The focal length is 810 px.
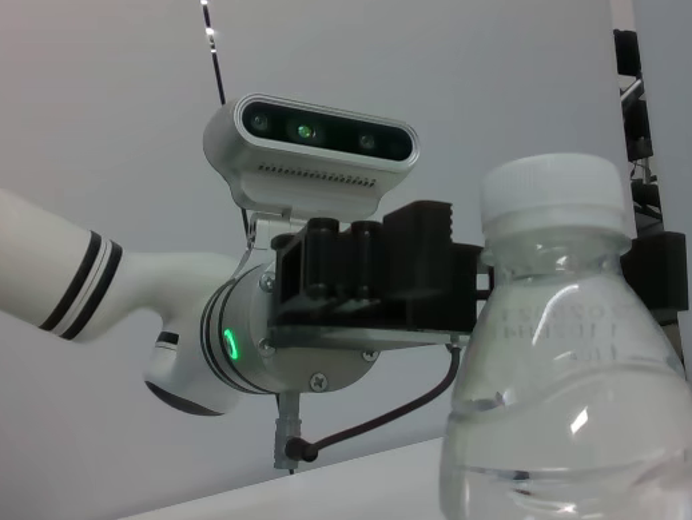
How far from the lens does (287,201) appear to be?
1.131 feet

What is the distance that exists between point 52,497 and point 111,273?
410 mm

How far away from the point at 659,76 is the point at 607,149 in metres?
0.090

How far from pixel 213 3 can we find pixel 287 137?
48.1 cm

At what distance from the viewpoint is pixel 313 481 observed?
0.768 metres

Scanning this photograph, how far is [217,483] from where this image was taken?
793 mm

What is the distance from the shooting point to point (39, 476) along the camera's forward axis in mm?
751

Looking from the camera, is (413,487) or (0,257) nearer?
(0,257)

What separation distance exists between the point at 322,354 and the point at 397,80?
0.518 meters

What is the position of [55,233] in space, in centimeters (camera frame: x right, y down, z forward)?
(-15.1, -1.4, 42.9)

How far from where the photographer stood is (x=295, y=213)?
354 millimetres

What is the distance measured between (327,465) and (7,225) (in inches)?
18.82

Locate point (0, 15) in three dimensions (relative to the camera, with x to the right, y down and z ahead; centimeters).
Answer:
(-29.7, -21.1, 71.3)

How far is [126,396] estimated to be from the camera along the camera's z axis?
766 millimetres

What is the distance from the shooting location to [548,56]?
81.5 centimetres

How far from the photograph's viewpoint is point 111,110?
741 mm

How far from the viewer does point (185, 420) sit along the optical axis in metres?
0.779

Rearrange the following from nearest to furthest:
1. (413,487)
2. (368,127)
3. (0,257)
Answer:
(368,127)
(0,257)
(413,487)

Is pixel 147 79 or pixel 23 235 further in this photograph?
pixel 147 79

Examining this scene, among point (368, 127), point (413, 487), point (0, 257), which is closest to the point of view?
point (368, 127)

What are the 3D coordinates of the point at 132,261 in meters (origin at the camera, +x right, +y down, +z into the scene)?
(-0.115, 0.001, 0.443)

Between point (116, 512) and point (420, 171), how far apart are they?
0.434 meters

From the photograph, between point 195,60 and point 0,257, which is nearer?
point 0,257
